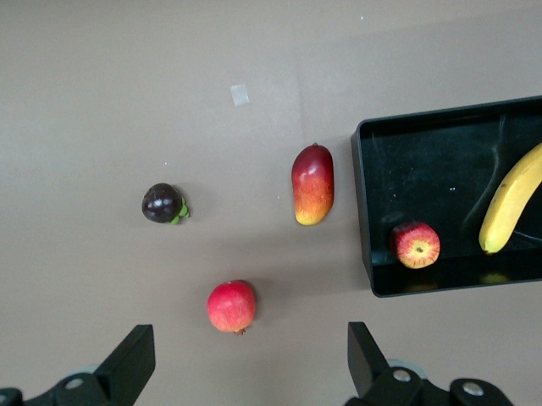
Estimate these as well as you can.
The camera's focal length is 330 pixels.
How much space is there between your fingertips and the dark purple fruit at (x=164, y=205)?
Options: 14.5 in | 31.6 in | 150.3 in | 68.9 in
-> 14.5 in
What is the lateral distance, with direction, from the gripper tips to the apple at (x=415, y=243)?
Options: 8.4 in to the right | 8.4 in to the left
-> 8.4 in to the right
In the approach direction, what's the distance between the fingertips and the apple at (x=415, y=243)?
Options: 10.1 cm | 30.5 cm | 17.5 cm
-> 30.5 cm
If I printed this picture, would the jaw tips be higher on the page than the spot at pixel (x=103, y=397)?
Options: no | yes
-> yes
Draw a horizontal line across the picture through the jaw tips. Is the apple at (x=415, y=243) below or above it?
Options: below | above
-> above
